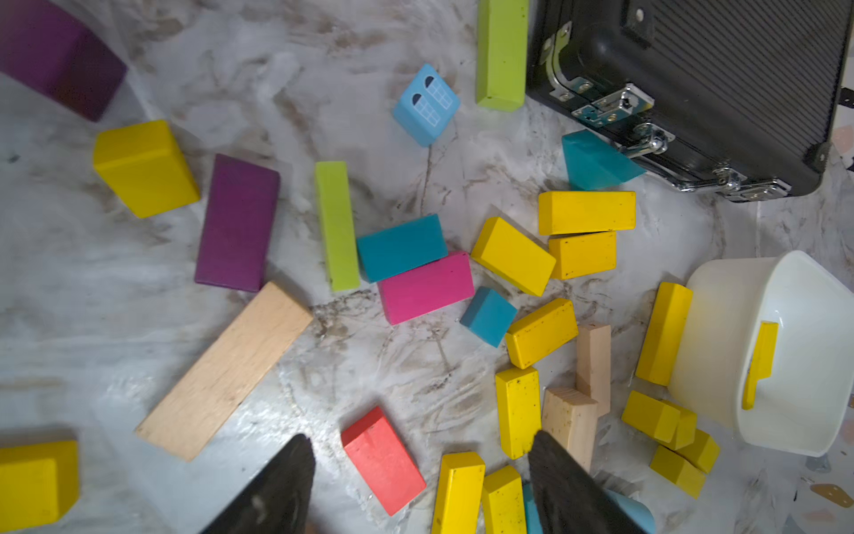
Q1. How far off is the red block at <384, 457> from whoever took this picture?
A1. About 186 mm

